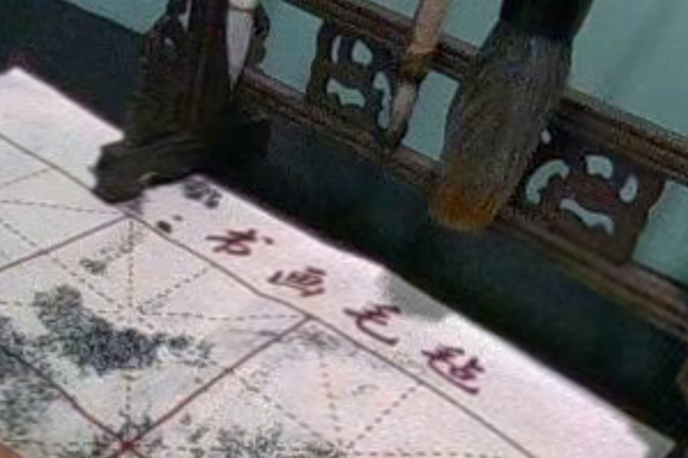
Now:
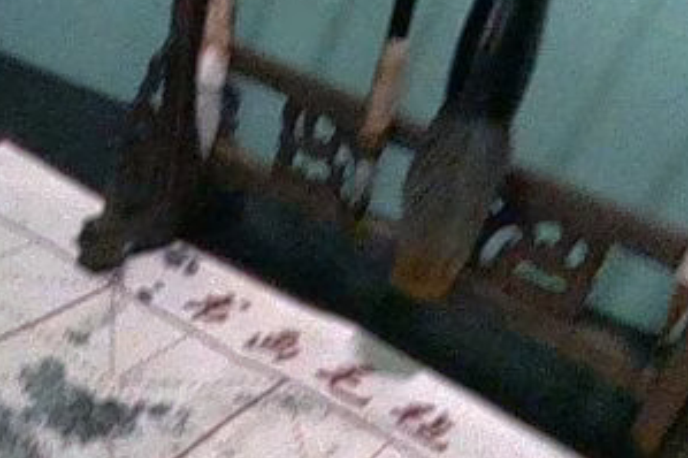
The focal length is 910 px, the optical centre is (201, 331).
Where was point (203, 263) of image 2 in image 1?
[225, 196]
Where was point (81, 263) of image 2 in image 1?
[97, 193]
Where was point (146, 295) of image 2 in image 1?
[164, 228]
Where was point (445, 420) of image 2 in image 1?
[476, 364]
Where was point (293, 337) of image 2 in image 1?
[318, 275]
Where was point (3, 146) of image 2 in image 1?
[16, 70]
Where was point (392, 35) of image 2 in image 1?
out of view
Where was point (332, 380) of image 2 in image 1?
[358, 320]
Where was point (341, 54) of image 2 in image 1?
out of view
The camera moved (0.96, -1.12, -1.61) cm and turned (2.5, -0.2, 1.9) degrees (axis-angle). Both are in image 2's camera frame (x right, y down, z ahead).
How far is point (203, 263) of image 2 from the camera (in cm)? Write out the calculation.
Same point in image 1: (225, 196)
Lens distortion: small
Corrected for the turn = (225, 196) rotated by (-2.5, 0.2, -1.9) degrees = (224, 236)
Shift in y = 236 - 263 = -27 px
Pixels from centre = 236 - 331 = -95 px
Depth = (focal length * move down - pixels from centre * move ahead) / shift = (910 * (-1.12) - (-95) * (-1.61)) / (-27) = (-1019.2 - 152.95) / (-27) = -1172.15 / (-27) = 43.4 cm
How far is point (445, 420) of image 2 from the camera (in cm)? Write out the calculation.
Same point in image 1: (476, 364)
Lens distortion: small
Corrected for the turn = (476, 364) rotated by (-2.5, 0.2, -1.9) degrees = (482, 395)
Shift in x = 482 - 445 = 37 px
Pixels from centre = 482 - 201 = 281 px
Depth = (focal length * move right - pixels from centre * move ahead) / shift = (910 * 0.96 - 281 * (-1.61)) / 37 = (873.6 - (-452.41)) / 37 = 1326.01 / 37 = 35.8 cm
